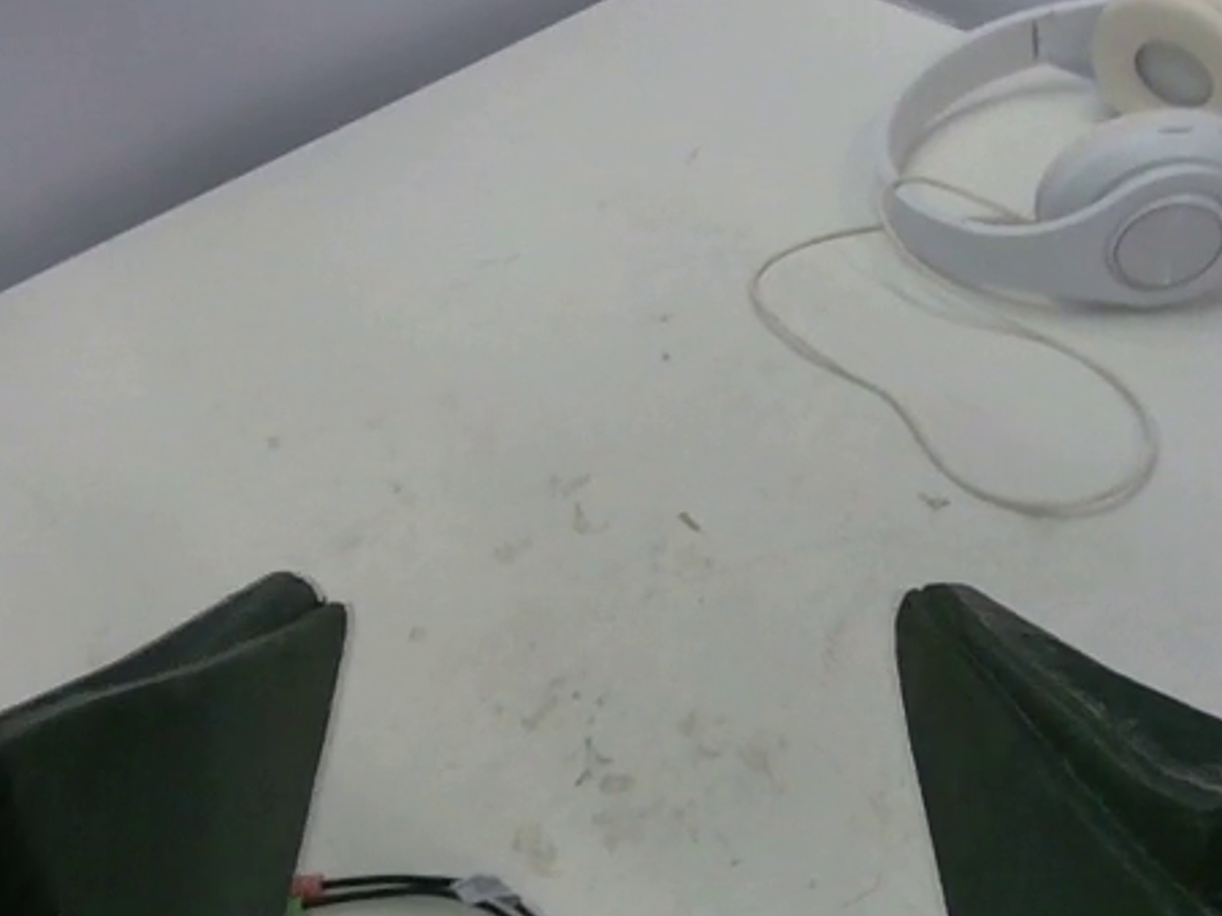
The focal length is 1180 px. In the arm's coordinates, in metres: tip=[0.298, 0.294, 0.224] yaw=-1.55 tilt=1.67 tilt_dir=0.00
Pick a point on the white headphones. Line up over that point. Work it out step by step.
White headphones: pixel (1152, 201)
Spot straight below the gripper: below the image
Gap right in the image ≈ 0.187 m
Gap up in the image ≈ 0.302 m
Image right, in the arm's axes = (cos(yaw), sin(yaw)) = (cos(-1.55), sin(-1.55)) = (0.021, -1.000)
Image up, in the arm's axes = (-sin(yaw), cos(yaw)) = (1.000, 0.021)
Move = gap right × image right + gap up × image up = 0.187 × (0.021, -1.000) + 0.302 × (1.000, 0.021) = (0.306, -0.181) m
Goal = tip + move = (0.298, 0.294) + (0.306, -0.181) = (0.604, 0.113) m
Length of the move = √(0.306² + (-0.181)²) = 0.356 m
Already lined up (within 0.02 m)? 0.356 ≥ 0.02, so no
